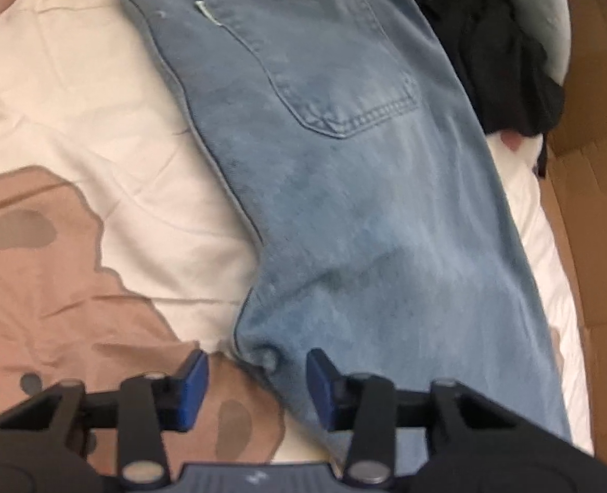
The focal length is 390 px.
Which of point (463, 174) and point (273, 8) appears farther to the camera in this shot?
point (463, 174)

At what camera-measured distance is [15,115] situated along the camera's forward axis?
156mm

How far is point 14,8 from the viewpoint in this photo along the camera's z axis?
6.53 inches

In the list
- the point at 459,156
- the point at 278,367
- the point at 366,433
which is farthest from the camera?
the point at 459,156

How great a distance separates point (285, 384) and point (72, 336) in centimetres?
10.6

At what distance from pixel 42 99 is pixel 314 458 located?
0.254m

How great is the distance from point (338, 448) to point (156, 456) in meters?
0.161

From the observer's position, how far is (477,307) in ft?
0.939

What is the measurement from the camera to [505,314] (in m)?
0.314

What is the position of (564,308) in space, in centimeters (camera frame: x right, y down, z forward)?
(35.2, 7.6, 42.8)

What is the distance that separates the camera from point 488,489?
0.051 meters

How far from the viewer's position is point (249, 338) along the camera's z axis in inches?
6.90

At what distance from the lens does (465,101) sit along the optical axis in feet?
1.049

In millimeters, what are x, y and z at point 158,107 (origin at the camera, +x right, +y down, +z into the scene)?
(-81, -81, 202)

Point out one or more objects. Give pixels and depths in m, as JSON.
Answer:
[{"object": "cream bedspread", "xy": [16, 109], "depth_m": 0.157}, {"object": "black garment", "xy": [495, 63], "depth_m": 0.325}]

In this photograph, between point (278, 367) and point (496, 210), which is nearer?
point (278, 367)

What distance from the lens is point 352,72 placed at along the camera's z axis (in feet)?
0.862

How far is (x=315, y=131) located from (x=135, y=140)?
0.107 m
